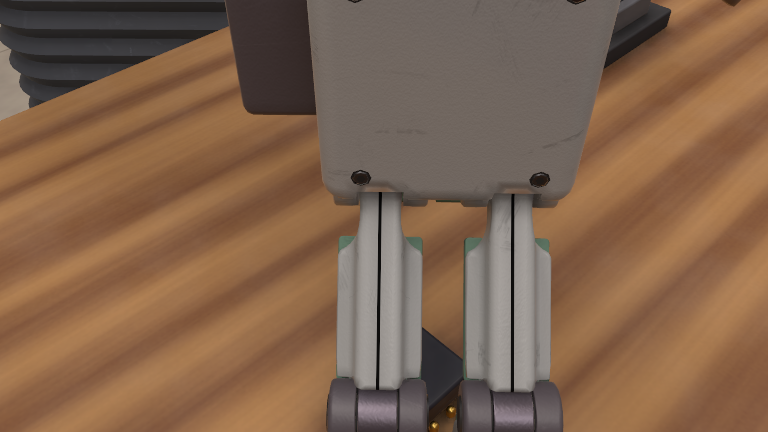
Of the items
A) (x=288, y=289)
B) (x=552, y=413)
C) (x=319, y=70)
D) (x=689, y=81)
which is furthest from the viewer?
(x=689, y=81)

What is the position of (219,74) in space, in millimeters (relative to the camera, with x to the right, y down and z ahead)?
(-113, -97, 470)

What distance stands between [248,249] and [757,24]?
0.418m

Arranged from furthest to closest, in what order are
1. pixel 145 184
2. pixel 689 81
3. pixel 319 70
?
pixel 689 81, pixel 145 184, pixel 319 70

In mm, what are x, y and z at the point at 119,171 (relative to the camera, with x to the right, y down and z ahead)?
(-152, -26, 395)

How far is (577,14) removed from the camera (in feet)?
0.392

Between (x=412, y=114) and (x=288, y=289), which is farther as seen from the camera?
(x=288, y=289)

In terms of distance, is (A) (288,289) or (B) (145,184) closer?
(A) (288,289)

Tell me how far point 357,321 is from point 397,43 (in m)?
0.063

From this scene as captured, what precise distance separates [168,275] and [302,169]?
0.100 metres

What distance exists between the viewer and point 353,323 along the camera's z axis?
0.516ft

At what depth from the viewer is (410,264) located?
159 mm

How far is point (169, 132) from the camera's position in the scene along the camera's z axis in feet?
1.385

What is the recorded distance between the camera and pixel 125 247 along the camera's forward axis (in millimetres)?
351

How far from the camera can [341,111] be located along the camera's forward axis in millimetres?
135

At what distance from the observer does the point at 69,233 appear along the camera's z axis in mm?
359

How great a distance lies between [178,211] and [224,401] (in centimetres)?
12.4

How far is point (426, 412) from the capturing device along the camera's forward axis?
151mm

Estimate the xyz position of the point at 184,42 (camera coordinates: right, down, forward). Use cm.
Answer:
(-26.5, -23.1, 91.2)

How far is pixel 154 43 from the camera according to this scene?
91.3 cm

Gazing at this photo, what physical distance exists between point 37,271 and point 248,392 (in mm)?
134

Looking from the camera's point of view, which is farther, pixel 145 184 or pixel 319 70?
pixel 145 184

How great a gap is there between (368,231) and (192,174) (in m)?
0.262
